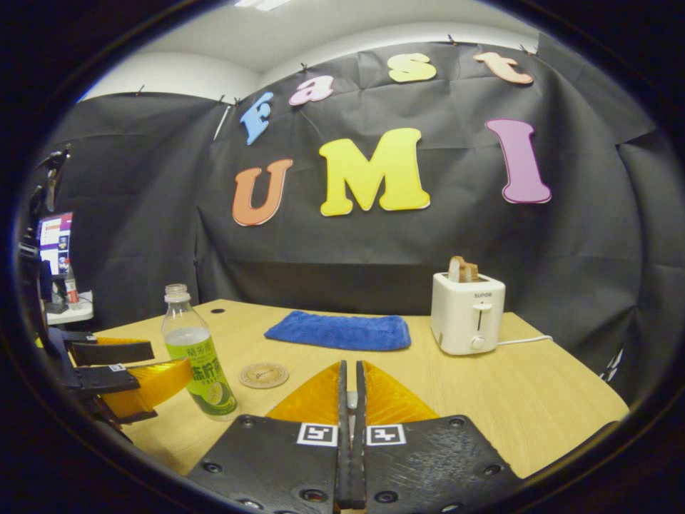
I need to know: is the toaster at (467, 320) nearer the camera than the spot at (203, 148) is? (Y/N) Y
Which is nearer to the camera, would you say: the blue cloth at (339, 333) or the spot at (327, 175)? blue cloth at (339, 333)
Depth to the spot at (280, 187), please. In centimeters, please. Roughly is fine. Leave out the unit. 82
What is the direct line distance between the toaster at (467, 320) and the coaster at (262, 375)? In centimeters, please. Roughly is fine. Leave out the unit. 39
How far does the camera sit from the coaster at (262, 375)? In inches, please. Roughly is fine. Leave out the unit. 13
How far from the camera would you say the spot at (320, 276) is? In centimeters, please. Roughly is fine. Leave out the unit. 73
